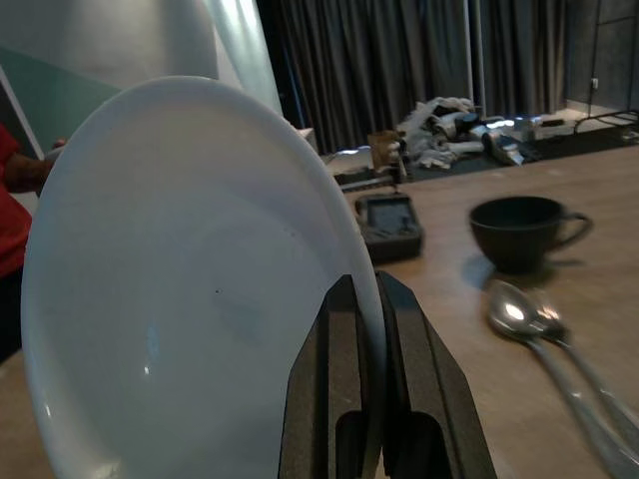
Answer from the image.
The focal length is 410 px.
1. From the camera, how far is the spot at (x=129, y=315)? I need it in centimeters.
~15.8 centimeters.
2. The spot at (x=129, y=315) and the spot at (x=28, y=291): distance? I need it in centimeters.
~3.5 centimeters.
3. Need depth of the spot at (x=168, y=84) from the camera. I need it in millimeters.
~114 millimeters.
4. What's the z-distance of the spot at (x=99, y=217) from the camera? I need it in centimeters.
~14.9 centimeters.
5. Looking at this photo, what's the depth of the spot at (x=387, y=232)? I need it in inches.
~20.9 inches.
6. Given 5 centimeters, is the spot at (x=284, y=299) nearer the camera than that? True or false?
False.
